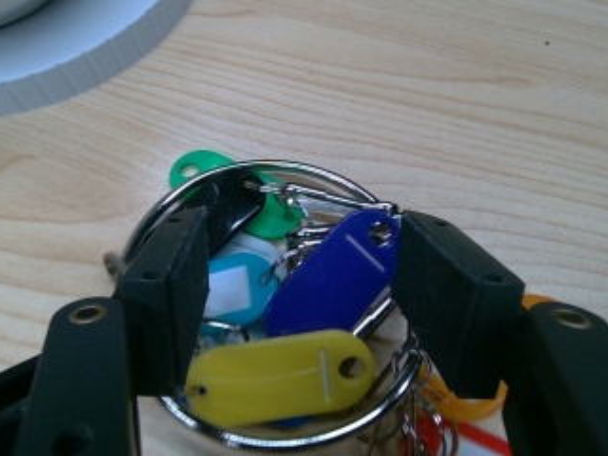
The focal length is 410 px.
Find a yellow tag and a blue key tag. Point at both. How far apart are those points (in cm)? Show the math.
Yellow tag: pixel (265, 380), depth: about 10.1 cm
Blue key tag: pixel (323, 297), depth: about 11.0 cm
Difference across the image: about 2.5 cm
Depth difference = 11.0 - 10.1 = 0.9 cm
Distance = sqrt(difference across the image^2 + depth difference^2) = sqrt(2.5^2 + 0.9^2) = 2.7 cm
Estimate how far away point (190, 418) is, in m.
0.107
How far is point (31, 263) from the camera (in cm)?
13.4
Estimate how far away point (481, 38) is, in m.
0.166
